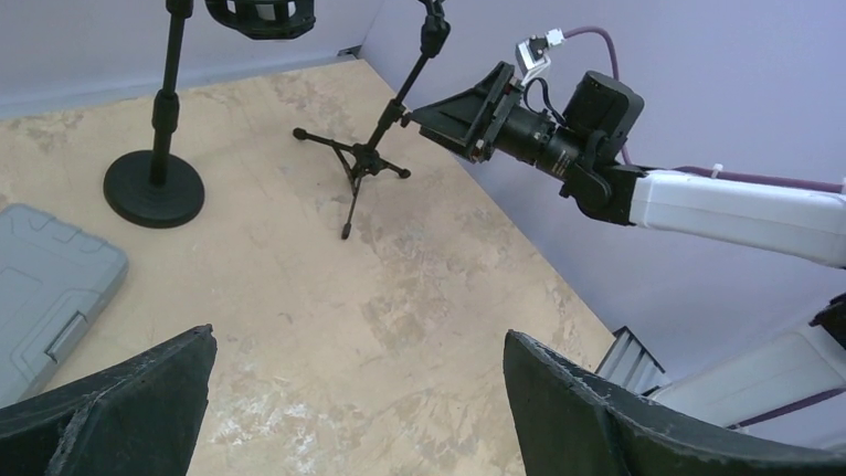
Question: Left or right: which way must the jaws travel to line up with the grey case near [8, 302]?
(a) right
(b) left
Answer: (b)

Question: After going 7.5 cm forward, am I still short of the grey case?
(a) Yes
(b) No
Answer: (a)

